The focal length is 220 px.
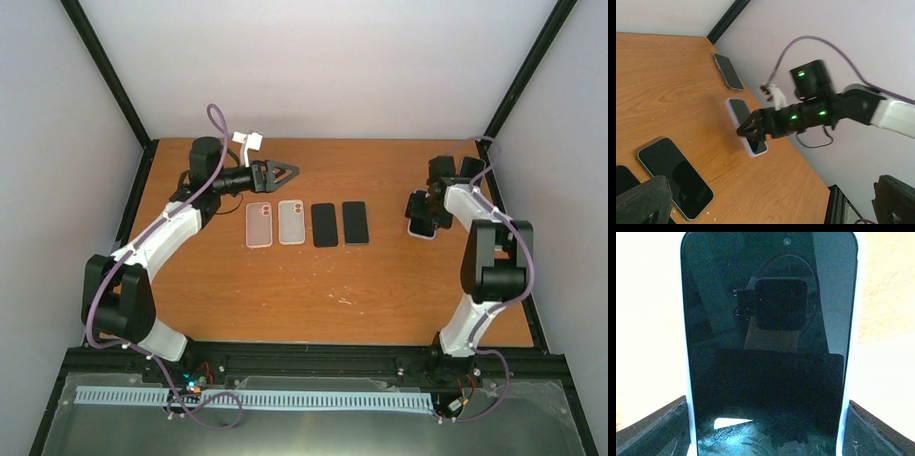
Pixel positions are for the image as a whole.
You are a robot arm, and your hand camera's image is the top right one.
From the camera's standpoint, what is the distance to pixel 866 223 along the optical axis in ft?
2.582

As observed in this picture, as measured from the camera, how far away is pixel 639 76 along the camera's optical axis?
0.458m

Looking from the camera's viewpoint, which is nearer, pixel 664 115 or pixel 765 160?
pixel 664 115

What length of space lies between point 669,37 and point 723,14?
225 millimetres

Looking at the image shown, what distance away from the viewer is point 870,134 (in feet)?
2.333

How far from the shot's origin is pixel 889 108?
35.1 cm

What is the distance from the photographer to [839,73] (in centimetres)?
69.6

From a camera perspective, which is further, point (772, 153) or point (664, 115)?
point (772, 153)

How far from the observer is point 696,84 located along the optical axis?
1.895 ft

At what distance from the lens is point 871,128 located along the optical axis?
0.706m

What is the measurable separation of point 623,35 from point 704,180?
379mm

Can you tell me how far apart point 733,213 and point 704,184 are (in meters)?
0.085

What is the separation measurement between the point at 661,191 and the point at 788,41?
2.312ft

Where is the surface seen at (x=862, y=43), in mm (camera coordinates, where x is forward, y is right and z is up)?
(647, 295, 210)

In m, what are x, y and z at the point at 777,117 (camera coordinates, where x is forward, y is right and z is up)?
(0.438, 0.024, -0.012)

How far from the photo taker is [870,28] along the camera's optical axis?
62.9cm

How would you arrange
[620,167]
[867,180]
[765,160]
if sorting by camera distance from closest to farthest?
[620,167] → [765,160] → [867,180]
